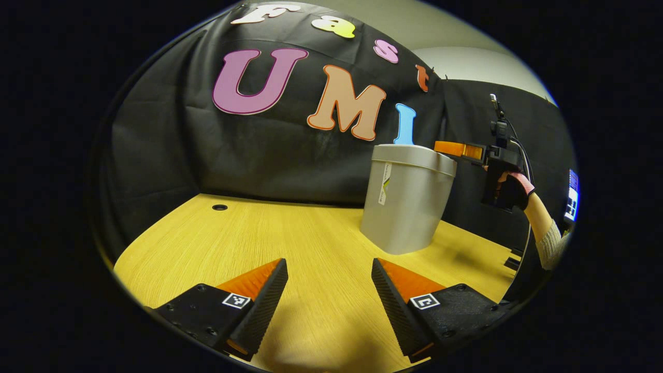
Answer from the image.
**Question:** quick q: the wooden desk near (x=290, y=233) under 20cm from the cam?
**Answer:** nope

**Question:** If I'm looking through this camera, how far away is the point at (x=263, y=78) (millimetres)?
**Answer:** 383mm

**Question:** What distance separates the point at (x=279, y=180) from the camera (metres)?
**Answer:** 0.57m

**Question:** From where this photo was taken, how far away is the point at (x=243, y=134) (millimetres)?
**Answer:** 456mm

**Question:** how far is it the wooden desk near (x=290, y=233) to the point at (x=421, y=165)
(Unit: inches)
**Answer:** 14in

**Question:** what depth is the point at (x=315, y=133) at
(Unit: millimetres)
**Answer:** 546mm

